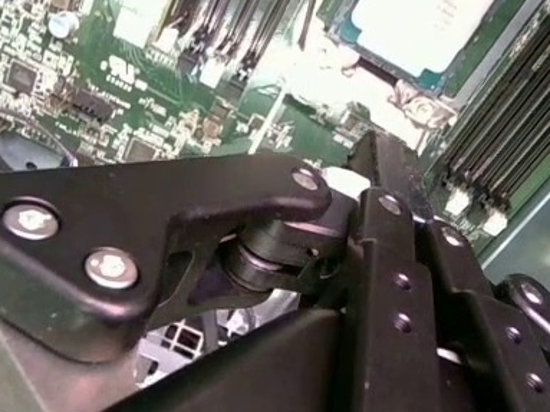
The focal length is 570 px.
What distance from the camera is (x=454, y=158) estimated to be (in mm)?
242

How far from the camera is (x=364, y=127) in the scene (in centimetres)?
24.7

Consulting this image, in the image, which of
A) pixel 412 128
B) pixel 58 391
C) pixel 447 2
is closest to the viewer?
pixel 58 391

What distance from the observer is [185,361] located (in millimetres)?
235

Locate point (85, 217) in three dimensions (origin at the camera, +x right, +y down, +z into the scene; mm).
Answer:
(-26, 2, 82)

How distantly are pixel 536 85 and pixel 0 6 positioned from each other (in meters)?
0.222

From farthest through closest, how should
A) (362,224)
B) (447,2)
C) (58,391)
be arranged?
1. (447,2)
2. (362,224)
3. (58,391)

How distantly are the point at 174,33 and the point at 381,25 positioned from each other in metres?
0.079

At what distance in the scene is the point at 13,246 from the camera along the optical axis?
0.237 ft

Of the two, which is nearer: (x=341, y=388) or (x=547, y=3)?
(x=341, y=388)

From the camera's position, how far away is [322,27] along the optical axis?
22.4 cm

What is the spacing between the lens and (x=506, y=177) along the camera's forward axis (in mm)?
245

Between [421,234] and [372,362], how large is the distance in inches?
2.31

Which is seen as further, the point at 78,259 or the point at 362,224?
the point at 362,224

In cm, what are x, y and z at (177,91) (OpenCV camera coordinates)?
(-4.2, -5.0, 25.2)

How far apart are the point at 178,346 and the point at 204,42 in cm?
12.4

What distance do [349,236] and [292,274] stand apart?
0.046ft

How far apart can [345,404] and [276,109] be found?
192 mm

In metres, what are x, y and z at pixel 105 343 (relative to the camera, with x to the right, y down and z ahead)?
(-0.021, 0.017, 0.074)

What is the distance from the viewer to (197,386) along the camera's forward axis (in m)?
0.069

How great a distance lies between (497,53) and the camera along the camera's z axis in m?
0.218

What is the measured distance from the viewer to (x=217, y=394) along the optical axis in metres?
0.069
